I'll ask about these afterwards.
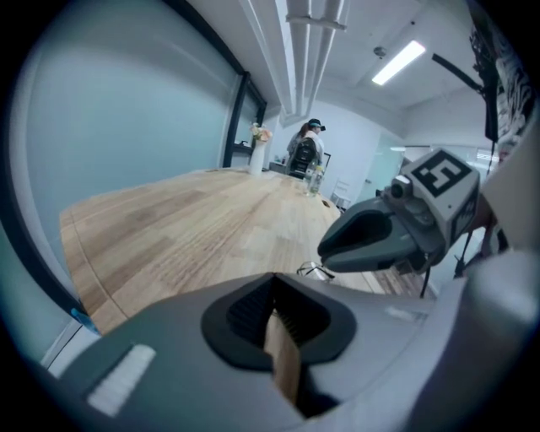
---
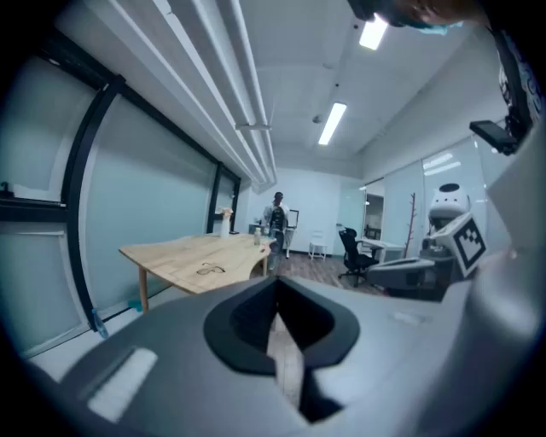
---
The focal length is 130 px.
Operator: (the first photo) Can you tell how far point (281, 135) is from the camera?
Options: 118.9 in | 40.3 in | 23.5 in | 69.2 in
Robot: 118.9 in
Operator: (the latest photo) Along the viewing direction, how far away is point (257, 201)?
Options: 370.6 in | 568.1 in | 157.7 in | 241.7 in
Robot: 157.7 in
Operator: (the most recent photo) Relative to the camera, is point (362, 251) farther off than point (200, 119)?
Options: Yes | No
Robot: Yes
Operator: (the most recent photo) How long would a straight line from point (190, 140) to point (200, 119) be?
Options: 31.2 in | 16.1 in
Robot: 16.1 in
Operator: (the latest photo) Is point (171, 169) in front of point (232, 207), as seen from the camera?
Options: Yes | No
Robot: Yes
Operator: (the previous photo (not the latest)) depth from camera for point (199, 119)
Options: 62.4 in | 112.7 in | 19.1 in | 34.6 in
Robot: 34.6 in
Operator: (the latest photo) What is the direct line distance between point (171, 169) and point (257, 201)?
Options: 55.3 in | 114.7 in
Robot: 114.7 in
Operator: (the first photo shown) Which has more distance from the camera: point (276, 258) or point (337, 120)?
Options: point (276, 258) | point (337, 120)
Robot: point (337, 120)
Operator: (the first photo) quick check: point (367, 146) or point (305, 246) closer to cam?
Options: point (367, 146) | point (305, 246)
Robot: point (305, 246)
